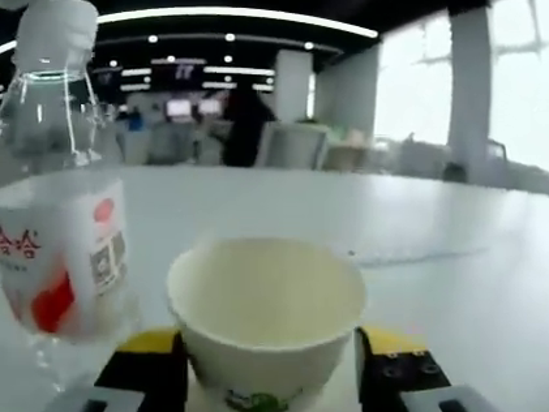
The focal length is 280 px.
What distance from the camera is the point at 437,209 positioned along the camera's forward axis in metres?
0.53

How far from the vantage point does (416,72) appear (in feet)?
9.82

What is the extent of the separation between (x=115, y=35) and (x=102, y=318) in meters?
5.30

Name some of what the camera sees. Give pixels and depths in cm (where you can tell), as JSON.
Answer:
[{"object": "white paper cup", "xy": [265, 297], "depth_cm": 11.7}, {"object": "clear water bottle", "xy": [50, 206]}]

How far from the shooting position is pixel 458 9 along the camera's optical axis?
6.484 feet

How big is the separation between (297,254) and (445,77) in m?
3.44

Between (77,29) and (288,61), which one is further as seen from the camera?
(288,61)

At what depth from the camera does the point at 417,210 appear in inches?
19.84

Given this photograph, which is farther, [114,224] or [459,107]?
[459,107]

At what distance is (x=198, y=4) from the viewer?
3.24m

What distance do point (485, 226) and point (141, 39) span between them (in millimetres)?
5205

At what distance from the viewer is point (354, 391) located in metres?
0.12

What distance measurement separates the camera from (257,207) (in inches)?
17.44

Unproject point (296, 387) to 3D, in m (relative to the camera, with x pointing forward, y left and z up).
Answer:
(0.072, -0.007, -0.056)

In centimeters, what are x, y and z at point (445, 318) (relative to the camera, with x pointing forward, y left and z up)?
(18.1, -14.0, -9.1)

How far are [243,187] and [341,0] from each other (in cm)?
390.9

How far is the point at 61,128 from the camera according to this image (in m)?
0.06

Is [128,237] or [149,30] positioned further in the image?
[149,30]
